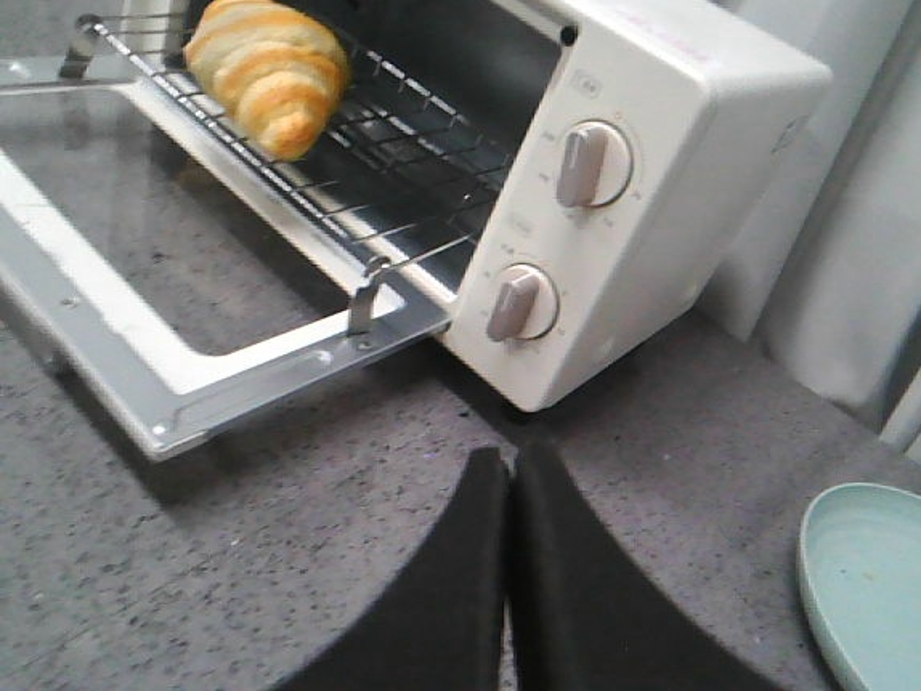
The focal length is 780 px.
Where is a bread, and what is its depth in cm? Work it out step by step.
Location: (262, 58)
Endpoints: (199, 25), (331, 113)
Apparent span = √((331 - 199)² + (113 - 25)²) = 159 px
Actual span ≈ 8.7 cm
Depth = focal length · actual span / apparent span = 780 · 8.7 / 159 = 42.7 cm
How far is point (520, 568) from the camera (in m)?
0.09
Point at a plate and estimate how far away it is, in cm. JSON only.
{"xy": [915, 595], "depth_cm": 42.6}
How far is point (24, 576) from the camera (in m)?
0.26
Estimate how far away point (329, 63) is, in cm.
42.1
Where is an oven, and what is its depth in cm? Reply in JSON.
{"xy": [533, 177], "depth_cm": 35.8}
